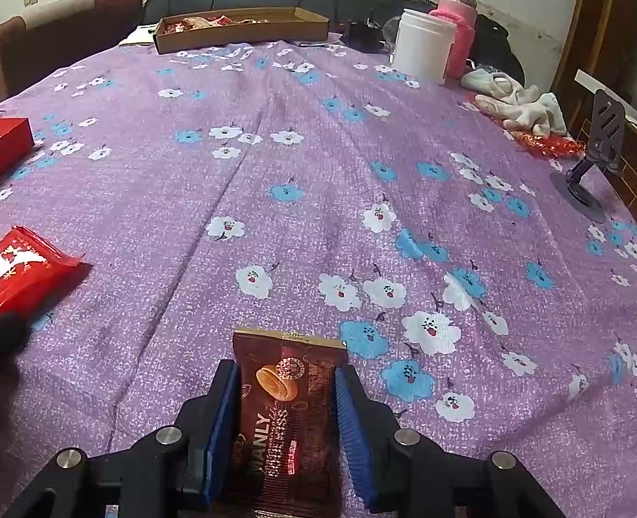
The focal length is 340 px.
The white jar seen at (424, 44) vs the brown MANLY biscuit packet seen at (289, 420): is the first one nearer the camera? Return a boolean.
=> false
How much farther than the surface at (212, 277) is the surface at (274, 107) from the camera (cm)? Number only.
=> 13.4
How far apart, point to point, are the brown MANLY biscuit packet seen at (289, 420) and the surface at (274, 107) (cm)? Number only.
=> 26.7
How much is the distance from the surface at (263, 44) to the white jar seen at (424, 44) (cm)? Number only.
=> 26.0
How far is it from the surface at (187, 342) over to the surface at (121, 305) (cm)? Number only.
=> 3.9
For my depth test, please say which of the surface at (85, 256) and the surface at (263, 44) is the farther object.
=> surface at (263, 44)
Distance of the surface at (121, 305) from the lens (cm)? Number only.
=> 13.3
